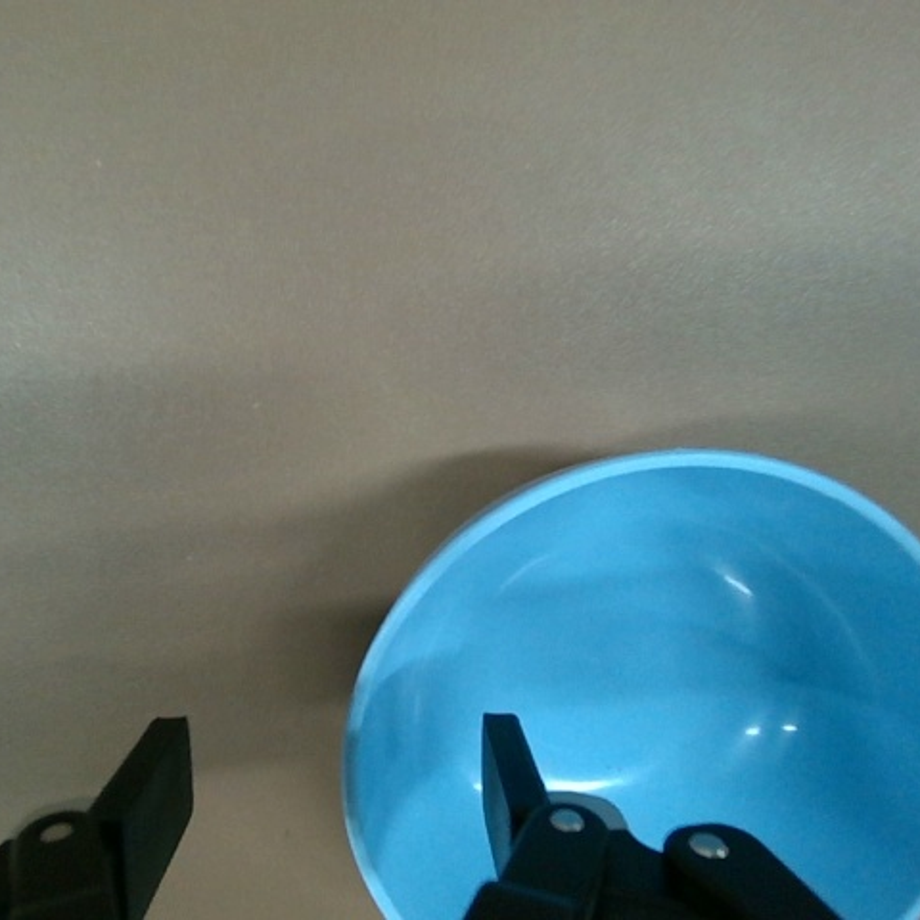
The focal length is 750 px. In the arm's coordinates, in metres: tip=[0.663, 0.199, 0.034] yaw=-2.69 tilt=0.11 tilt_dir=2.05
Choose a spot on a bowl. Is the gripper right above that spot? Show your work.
Bowl: at (706, 633)
Spot straight below the gripper: (336, 749)
Offset right in the picture ≈ 0.095 m
Offset up in the picture ≈ 0.012 m
Picture right, in the arm's axes = (cos(yaw), sin(yaw)) = (cos(-2.69), sin(-2.69)) = (-0.900, -0.436)
Picture up, in the arm's axes = (-sin(yaw), cos(yaw)) = (0.436, -0.900)
Move = offset right × picture right + offset up × picture up = 0.095 × (-0.900, -0.436) + 0.012 × (0.436, -0.900) = (-0.080, -0.052) m
Target = tip + move = (0.663, 0.199) + (-0.080, -0.052) = (0.583, 0.147) m
Distance to move = √((-0.080)² + (-0.052)²) = 0.095 m
Lined up (within 0.02 m)? 0.095 ≥ 0.02, so no
